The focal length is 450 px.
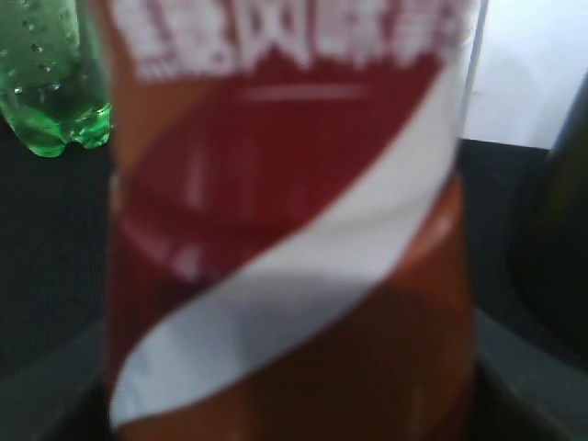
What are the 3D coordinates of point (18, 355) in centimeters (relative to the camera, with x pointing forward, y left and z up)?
(19.4, 11.8, -6.5)

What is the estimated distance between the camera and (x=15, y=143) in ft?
1.09

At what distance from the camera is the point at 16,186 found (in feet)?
0.95

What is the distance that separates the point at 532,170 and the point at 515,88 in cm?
5.2

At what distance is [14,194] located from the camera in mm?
284

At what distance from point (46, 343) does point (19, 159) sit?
17.2 centimetres

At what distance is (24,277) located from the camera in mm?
229

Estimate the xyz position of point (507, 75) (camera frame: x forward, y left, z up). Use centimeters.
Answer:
(26.6, -12.4, 7.5)

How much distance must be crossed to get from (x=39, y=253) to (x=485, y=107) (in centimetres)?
26.9

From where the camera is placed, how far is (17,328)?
204 mm

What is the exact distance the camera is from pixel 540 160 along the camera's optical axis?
25.7cm

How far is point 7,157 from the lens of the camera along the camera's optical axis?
0.32 meters

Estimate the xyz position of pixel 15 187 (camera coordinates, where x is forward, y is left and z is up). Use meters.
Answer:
(0.290, 0.179, 0.010)

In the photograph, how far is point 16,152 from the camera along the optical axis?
32.3cm

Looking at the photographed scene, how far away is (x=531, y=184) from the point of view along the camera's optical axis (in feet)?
0.79
